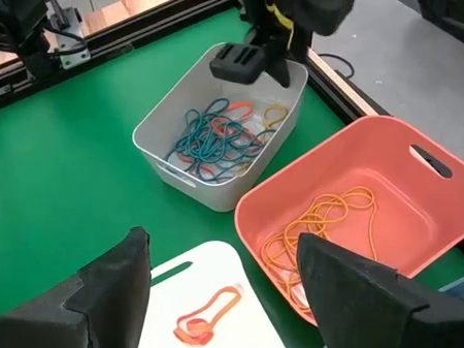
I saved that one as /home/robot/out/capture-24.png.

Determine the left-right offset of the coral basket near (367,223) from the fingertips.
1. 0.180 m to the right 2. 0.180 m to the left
1
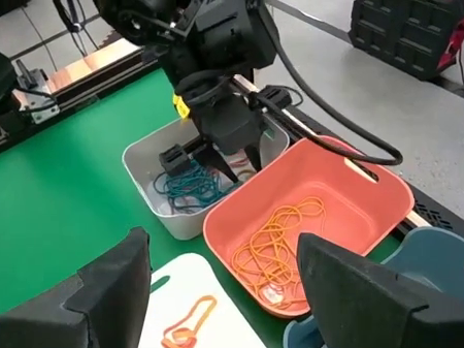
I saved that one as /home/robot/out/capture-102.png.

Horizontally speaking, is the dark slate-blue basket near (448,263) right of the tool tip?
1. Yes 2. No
1
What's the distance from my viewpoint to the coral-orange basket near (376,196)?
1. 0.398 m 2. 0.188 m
1
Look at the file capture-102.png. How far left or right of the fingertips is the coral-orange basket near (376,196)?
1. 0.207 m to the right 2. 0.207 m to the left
1
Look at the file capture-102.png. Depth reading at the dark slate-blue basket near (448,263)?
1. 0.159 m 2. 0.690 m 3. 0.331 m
3
